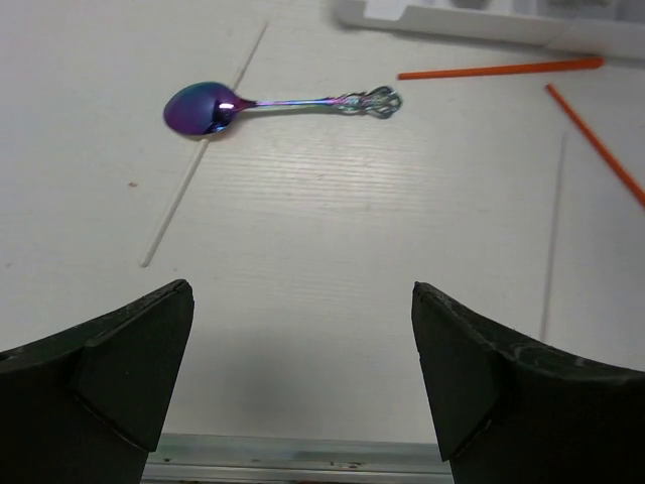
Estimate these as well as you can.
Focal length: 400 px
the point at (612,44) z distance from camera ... 335 mm.
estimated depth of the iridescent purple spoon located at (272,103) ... 334 mm.
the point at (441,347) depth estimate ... 113 mm.
